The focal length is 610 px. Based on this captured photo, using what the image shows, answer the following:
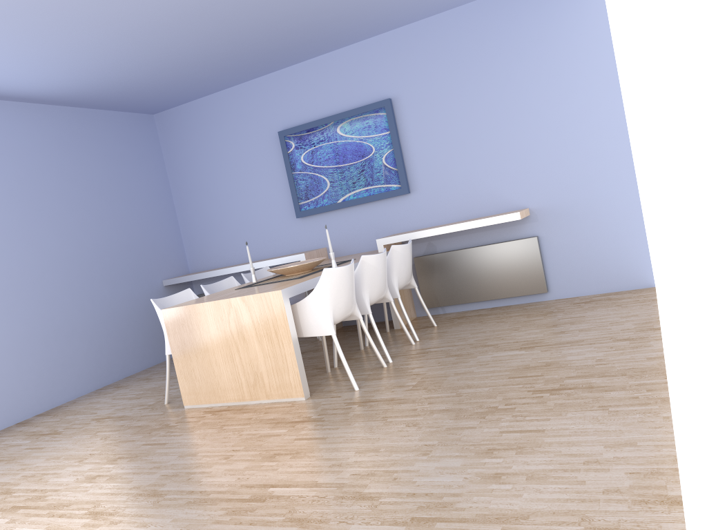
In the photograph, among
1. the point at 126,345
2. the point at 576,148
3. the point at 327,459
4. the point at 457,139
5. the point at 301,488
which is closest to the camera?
the point at 301,488

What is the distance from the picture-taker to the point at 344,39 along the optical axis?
5.65 metres

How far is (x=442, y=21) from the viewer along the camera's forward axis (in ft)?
17.9

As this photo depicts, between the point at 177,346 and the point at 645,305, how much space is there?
3389 millimetres

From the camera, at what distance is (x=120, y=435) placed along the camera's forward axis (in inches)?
156

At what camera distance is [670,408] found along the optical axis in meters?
2.58

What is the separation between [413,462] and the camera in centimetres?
258

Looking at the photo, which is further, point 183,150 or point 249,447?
point 183,150

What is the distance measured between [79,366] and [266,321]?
263 centimetres

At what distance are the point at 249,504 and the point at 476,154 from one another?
3915 millimetres

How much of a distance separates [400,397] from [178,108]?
4701mm

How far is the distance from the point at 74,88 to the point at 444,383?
4.17 meters

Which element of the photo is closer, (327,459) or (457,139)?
(327,459)

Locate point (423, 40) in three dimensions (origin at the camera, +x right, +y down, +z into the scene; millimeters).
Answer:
(636, -2039, 5556)

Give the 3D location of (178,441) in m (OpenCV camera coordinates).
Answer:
(-1.02, 1.03, 3.57)

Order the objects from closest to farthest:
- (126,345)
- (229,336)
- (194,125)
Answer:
(229,336)
(126,345)
(194,125)

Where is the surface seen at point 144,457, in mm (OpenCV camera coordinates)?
(-1164, 1071, 3411)

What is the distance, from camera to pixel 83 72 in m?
5.03

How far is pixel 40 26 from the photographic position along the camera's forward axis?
398 centimetres

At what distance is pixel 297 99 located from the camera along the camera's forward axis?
20.3 ft

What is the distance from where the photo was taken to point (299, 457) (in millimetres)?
2915

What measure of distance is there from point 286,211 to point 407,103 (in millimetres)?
1696

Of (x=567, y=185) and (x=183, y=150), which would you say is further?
(x=183, y=150)
